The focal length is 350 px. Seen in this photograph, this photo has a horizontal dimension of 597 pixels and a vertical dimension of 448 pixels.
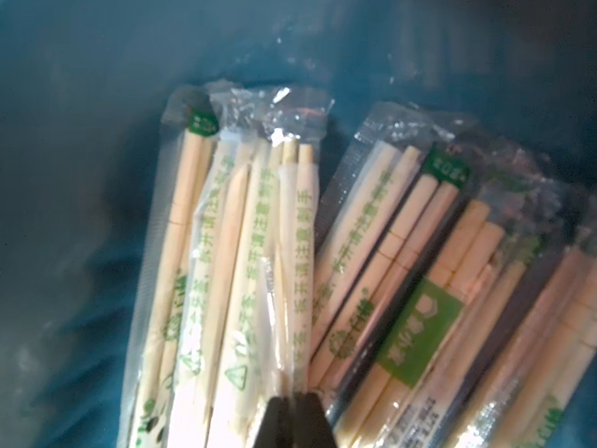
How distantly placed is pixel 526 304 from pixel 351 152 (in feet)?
0.200

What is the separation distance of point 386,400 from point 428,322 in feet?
0.081

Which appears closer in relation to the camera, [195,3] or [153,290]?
[195,3]

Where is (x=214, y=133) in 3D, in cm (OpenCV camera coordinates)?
(-2.2, -2.2, 9.2)

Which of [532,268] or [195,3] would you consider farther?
[532,268]

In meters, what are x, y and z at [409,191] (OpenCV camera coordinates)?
(0.030, -0.008, 0.096)

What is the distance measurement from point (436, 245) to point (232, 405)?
0.071m

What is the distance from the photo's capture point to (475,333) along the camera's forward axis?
9.8 cm

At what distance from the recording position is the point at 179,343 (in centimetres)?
9.9

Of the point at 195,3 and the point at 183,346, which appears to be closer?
the point at 195,3

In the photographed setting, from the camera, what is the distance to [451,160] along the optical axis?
0.094 m

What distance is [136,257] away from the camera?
9.8 centimetres

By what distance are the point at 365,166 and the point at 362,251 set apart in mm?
22

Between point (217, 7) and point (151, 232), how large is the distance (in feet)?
0.190

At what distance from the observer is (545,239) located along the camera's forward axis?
9.3 cm

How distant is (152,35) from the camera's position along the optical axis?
0.063 m

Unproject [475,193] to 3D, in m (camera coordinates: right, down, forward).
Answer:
(0.048, -0.008, 0.094)

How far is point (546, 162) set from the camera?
0.092 m

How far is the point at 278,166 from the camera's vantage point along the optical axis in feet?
0.306

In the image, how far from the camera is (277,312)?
9.7 centimetres

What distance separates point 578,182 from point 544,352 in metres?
0.042
